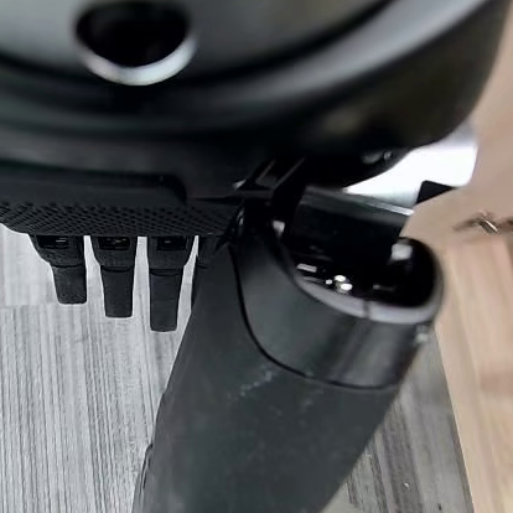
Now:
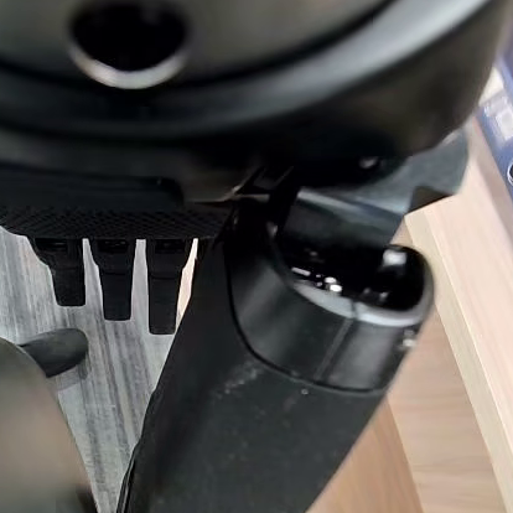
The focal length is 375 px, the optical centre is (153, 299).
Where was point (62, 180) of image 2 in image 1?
on the gripper
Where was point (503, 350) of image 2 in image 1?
out of view
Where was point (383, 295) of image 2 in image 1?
on the gripper
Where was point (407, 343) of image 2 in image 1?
on the gripper
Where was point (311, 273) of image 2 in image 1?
on the gripper
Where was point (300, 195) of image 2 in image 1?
on the gripper
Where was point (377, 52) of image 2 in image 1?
on the gripper
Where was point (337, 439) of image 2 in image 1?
on the gripper
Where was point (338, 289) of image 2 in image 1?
on the gripper
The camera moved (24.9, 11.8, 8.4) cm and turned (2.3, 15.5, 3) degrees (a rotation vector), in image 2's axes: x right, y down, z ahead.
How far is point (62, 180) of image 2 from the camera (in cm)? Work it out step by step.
Same point in image 1: it moves with the camera, so can't triangulate
Depth by eye ~ 5.6 cm
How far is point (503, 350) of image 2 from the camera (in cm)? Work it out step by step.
Same point in image 1: out of view, so can't triangulate
Depth by eye ~ 26.2 cm
